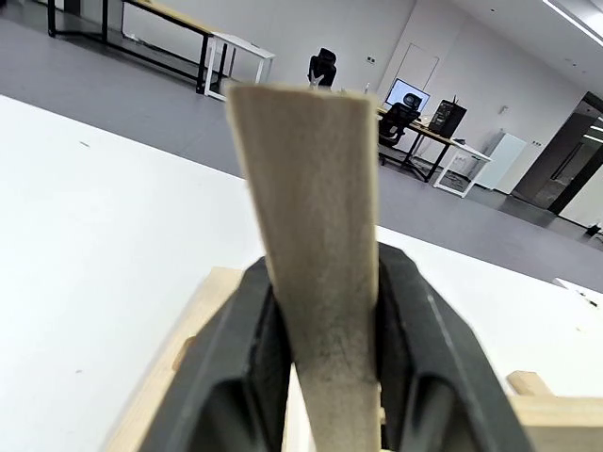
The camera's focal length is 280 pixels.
What is the distance between the camera and the point at (372, 242)? Answer in inches.
2.3
Depth estimate for the point at (443, 308), please. Answer in inches.
2.4
Estimate depth: the point at (285, 272). Answer in inches.
2.4
What's the range from the camera to the point at (370, 338)? Answer in inches.
2.7
Measure how far the point at (372, 242) and the point at (285, 272) are from each other. Answer in inches.
0.8
